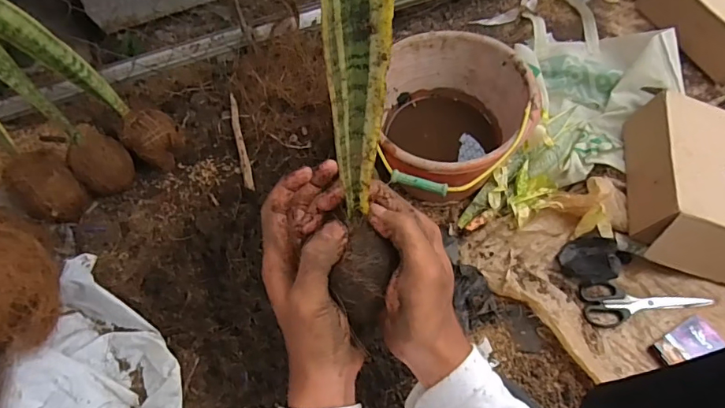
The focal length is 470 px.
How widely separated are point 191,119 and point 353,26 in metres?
0.733

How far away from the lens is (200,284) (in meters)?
0.715

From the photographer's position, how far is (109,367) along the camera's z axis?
69.1 cm

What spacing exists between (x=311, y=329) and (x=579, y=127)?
76.3cm

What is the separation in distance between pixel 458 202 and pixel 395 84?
234 millimetres

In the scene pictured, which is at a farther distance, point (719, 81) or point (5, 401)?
point (719, 81)

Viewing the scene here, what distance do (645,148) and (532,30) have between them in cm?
35.0

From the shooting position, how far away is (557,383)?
2.356 ft

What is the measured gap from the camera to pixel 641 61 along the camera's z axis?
89.1 cm

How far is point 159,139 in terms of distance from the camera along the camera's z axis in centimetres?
80.3

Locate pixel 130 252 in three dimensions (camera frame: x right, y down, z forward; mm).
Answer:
(-383, 80, 780)

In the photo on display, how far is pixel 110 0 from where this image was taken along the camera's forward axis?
0.985 metres

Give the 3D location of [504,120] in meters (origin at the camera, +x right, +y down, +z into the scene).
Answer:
(0.247, -0.145, 0.819)

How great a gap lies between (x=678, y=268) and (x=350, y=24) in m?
0.763

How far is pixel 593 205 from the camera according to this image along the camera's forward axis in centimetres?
77.9

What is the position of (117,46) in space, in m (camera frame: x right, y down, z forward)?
(-0.528, -0.340, 1.015)

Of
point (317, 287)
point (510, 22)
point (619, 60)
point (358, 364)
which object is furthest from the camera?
point (510, 22)

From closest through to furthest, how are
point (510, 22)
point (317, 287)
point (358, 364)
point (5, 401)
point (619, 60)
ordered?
point (317, 287) < point (358, 364) < point (5, 401) < point (619, 60) < point (510, 22)

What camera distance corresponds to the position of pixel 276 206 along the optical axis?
0.356 m

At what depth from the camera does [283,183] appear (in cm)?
35.6

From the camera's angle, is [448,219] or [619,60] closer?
[448,219]

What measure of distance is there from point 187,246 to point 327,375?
1.670 ft

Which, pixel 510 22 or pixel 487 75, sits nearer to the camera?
pixel 487 75
